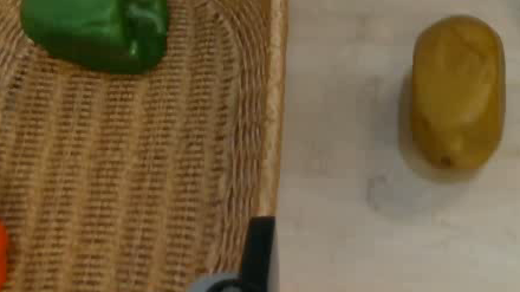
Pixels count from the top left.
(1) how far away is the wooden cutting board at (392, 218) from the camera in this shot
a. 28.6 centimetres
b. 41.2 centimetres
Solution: b.
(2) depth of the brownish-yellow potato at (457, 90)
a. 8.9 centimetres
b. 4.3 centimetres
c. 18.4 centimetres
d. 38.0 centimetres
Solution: d.
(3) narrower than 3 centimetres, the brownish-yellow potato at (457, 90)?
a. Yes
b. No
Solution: b.
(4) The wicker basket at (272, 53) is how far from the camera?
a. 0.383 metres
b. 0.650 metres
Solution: a.
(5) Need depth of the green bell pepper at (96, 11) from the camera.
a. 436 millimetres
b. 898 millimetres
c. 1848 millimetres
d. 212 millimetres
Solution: a.
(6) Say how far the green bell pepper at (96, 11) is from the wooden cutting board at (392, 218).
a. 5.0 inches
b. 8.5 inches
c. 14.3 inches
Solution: b.
